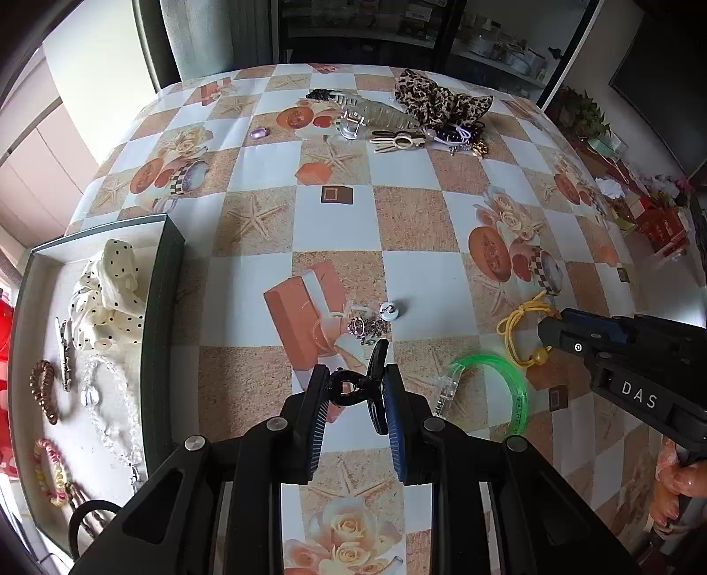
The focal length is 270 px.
Looking at the white bead near <389, 312> and the small purple stone near <260, 132>, the camera sits closer to the white bead.
Along the camera's viewing axis, the open tray near <164, 310> is 14.9 cm out.
The cream clip near <400, 142> lies at roughly 24.2 cm from the camera.
The distance of the small purple stone near <260, 132> from the leopard scrunchie near <438, 104> is about 19.5 cm.
